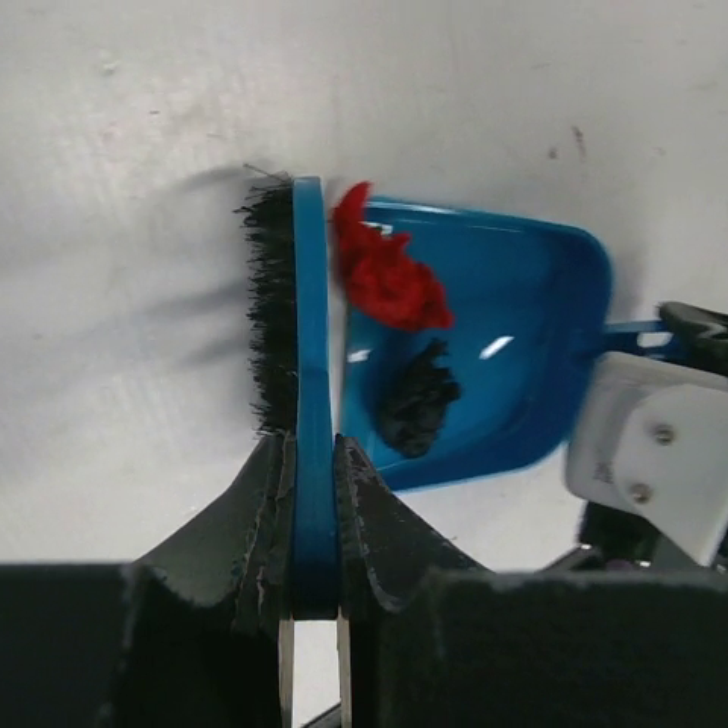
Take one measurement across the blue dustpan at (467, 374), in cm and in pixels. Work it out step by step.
Actual span ≈ 12.1 cm
Endpoints: (452, 483), (491, 214)
Apparent span = √((491 - 452)² + (483 - 214)²) = 272 px
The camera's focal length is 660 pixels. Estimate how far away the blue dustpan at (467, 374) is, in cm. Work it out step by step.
Distance = focal length × actual span / apparent span = 660 × 12.1 / 272 = 29.4 cm
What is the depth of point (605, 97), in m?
0.288
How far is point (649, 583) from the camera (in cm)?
3.5
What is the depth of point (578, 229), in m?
0.285
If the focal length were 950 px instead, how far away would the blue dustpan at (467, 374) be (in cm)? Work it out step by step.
Distance = focal length × actual span / apparent span = 950 × 12.1 / 272 = 42.3 cm
